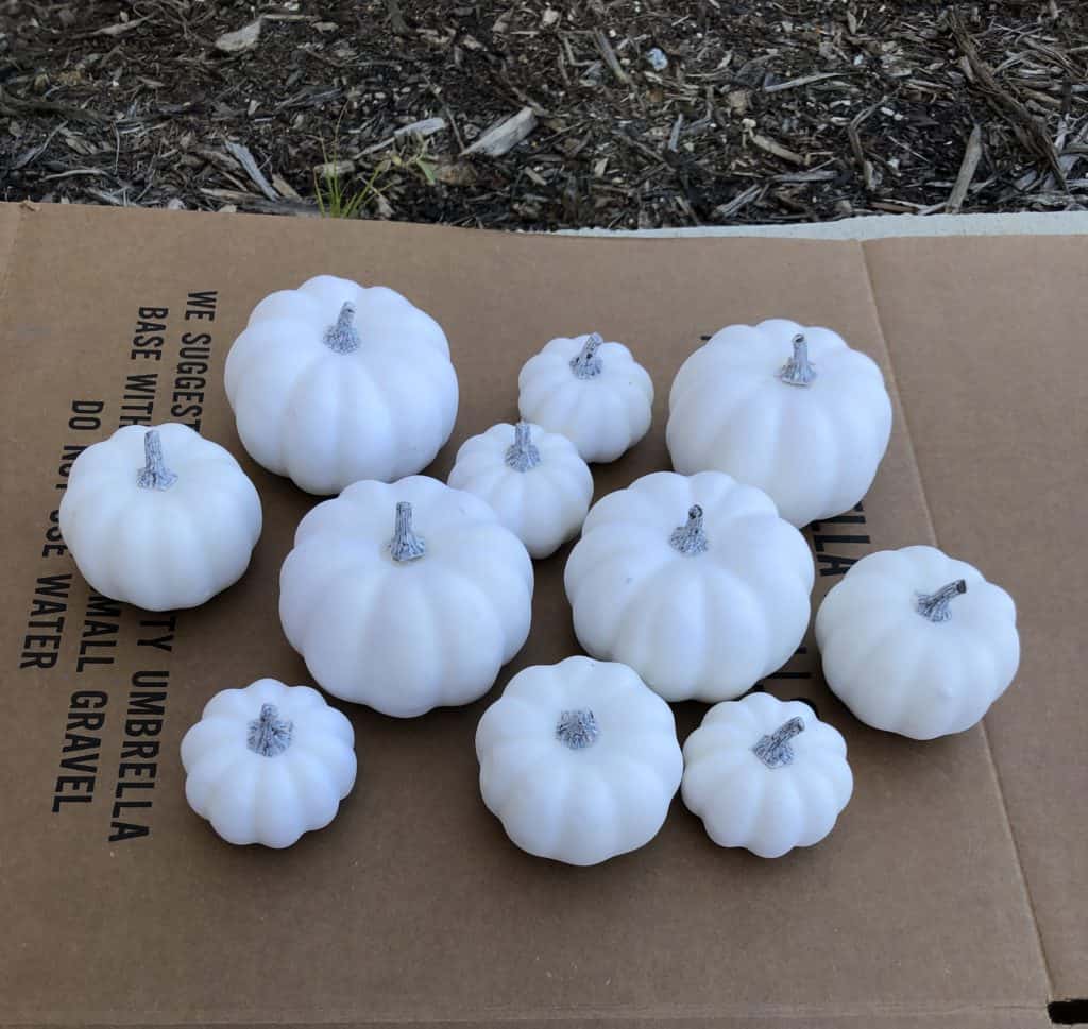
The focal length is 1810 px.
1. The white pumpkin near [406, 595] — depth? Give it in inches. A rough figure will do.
~32 inches
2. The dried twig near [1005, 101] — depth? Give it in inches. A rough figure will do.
~50 inches
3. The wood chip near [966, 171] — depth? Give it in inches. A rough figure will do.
~49 inches
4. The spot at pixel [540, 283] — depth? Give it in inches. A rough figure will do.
~40 inches
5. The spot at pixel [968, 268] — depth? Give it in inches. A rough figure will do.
~41 inches
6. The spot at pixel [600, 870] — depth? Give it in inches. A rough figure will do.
~32 inches
